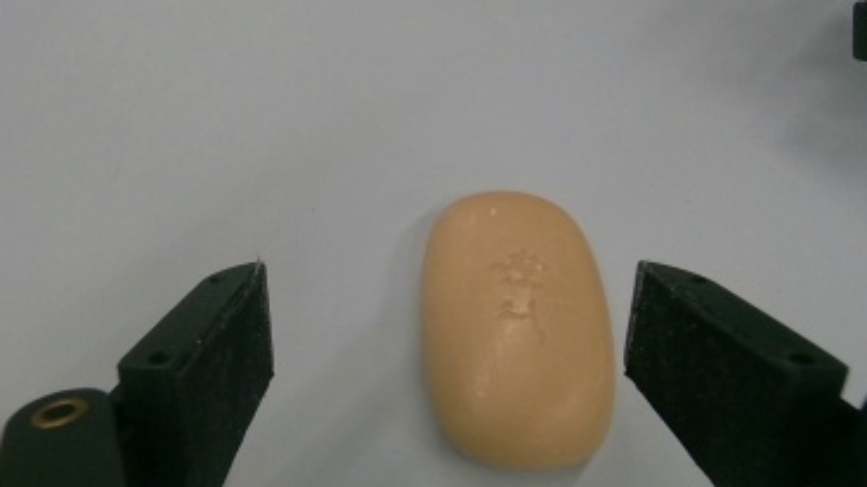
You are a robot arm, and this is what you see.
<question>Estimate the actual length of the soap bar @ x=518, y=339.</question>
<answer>About 88 mm.</answer>
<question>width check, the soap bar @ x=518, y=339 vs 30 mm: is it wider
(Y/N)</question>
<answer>Y.</answer>
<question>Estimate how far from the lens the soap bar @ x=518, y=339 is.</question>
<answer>About 146 mm.</answer>
